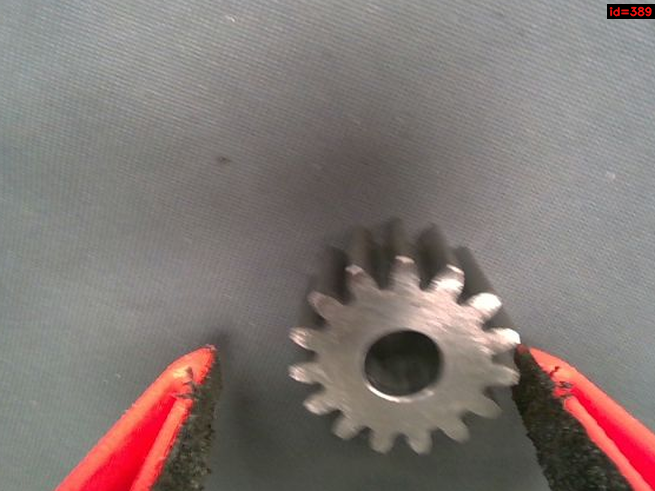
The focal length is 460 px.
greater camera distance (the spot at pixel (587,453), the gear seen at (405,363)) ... gear seen at (405,363)
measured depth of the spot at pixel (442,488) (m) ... 0.121
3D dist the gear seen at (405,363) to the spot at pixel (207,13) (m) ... 0.079
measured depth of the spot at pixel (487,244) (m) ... 0.098
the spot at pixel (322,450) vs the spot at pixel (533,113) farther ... spot at pixel (322,450)
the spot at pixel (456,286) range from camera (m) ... 0.079
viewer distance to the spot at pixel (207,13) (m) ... 0.087
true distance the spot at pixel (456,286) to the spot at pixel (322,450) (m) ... 0.067
